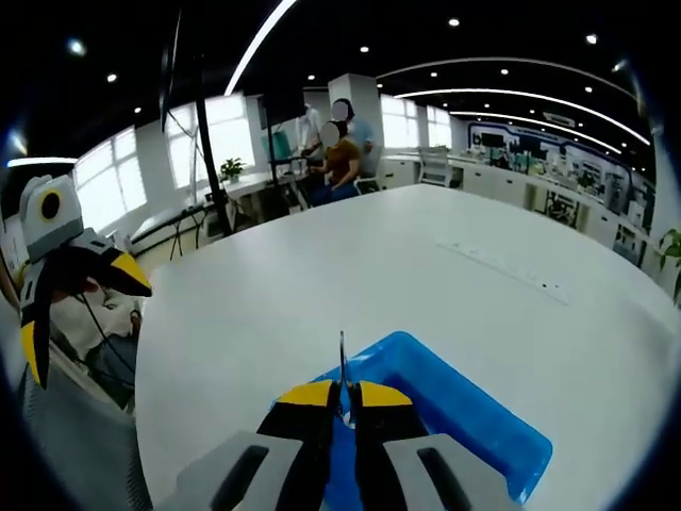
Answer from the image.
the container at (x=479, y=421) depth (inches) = 4.5
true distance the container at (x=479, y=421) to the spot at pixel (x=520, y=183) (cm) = 246.4
